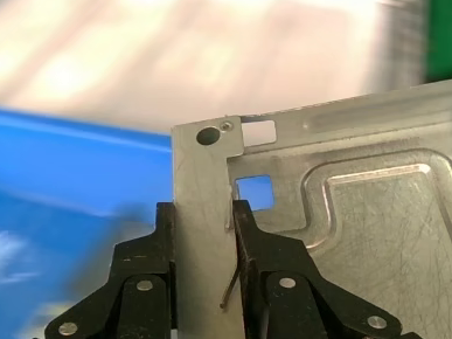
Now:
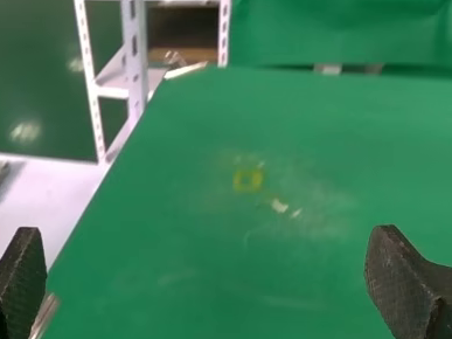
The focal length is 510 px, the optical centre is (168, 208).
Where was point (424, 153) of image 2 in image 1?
out of view
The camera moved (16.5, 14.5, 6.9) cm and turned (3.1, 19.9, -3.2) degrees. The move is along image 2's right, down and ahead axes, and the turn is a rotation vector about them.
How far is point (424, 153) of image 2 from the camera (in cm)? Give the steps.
In image 1: out of view, so can't triangulate
Estimated depth ≈ 59.5 cm
